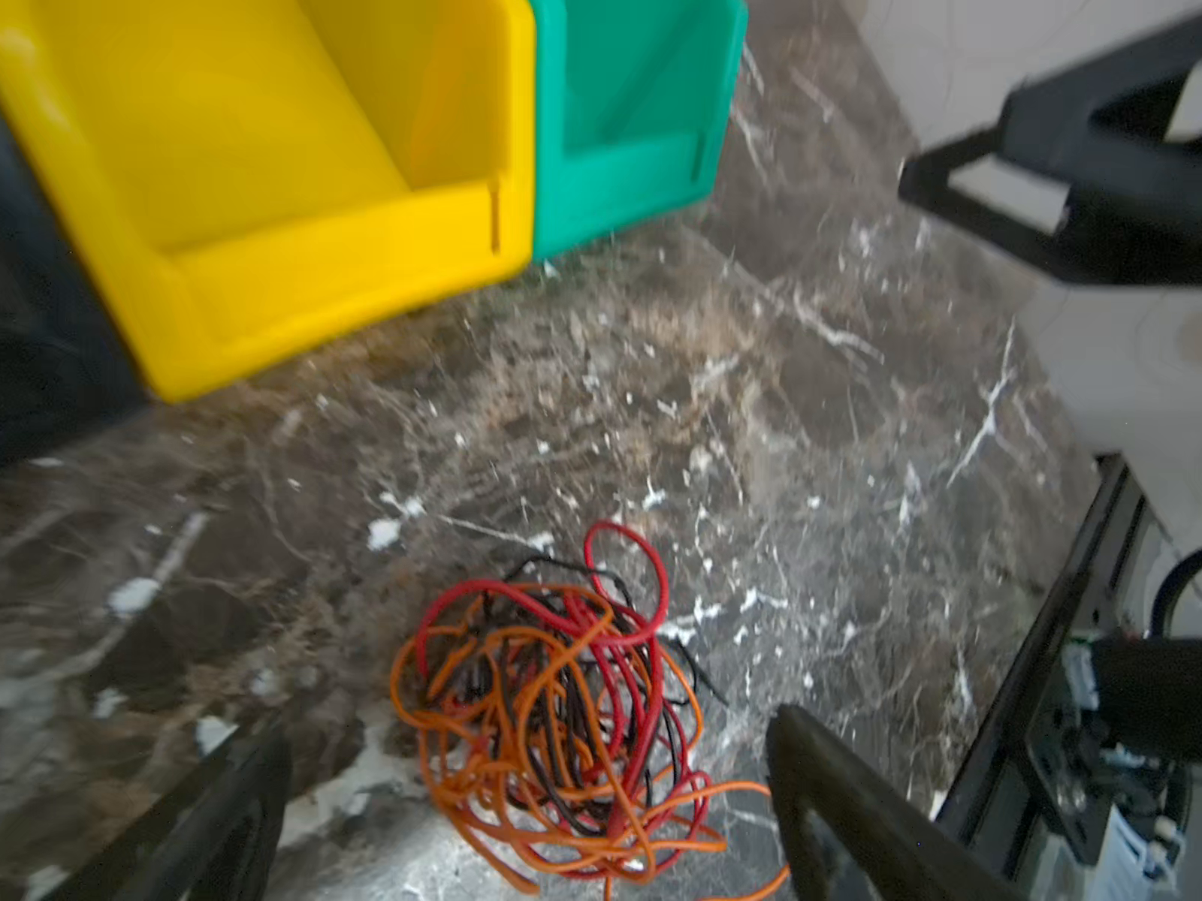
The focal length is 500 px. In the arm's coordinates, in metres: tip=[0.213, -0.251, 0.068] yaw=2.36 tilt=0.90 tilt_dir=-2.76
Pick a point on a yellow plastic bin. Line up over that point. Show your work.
Yellow plastic bin: at (281, 158)
Where the gripper would land: (431, 708)
Error right in the image ≈ -0.062 m
Error up in the image ≈ 0.166 m
Image right, in the arm's axes = (cos(yaw), sin(yaw)) = (cos(2.36), sin(2.36)) = (-0.710, 0.704)
Image up, in the arm's axes = (-sin(yaw), cos(yaw)) = (-0.704, -0.710)
Move = error right × image right + error up × image up = -0.062 × (-0.710, 0.704) + 0.166 × (-0.704, -0.710) = (-0.073, -0.162) m
New position = tip + move = (0.213, -0.251) + (-0.073, -0.162) = (0.140, -0.413) m
Length of the move = √((-0.073)² + (-0.162)²) = 0.178 m
Lined up to begin with (within 0.02 m)? 0.178 ≥ 0.02, so no
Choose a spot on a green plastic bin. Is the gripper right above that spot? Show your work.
Green plastic bin: at (636, 73)
Where the gripper would land: (431, 708)
Error right in the image ≈ 0.077 m
Error up in the image ≈ 0.251 m
Image right, in the arm's axes = (cos(yaw), sin(yaw)) = (cos(2.36), sin(2.36)) = (-0.710, 0.704)
Image up, in the arm's axes = (-sin(yaw), cos(yaw)) = (-0.704, -0.710)
Move = error right × image right + error up × image up = 0.077 × (-0.710, 0.704) + 0.251 × (-0.704, -0.710) = (-0.231, -0.124) m
New position = tip + move = (0.213, -0.251) + (-0.231, -0.124) = (-0.018, -0.375) m
Length of the move = √((-0.231)² + (-0.124)²) = 0.262 m
Lined up (within 0.02 m)? 0.262 ≥ 0.02, so no
